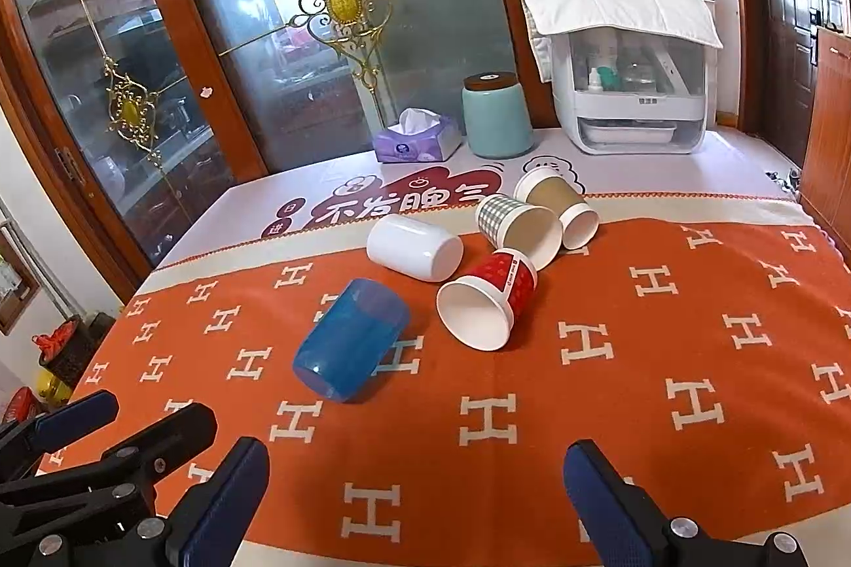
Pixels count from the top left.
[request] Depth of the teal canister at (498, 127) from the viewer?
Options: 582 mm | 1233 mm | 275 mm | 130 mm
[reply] 582 mm
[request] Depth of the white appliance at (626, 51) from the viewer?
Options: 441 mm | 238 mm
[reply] 441 mm
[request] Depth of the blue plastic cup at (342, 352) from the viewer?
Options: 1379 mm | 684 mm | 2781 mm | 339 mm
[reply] 339 mm
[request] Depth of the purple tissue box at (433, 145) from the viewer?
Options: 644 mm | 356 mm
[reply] 644 mm
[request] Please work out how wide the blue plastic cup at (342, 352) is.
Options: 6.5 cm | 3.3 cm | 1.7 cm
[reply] 6.5 cm
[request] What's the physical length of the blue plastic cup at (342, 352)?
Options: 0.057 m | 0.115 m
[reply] 0.115 m
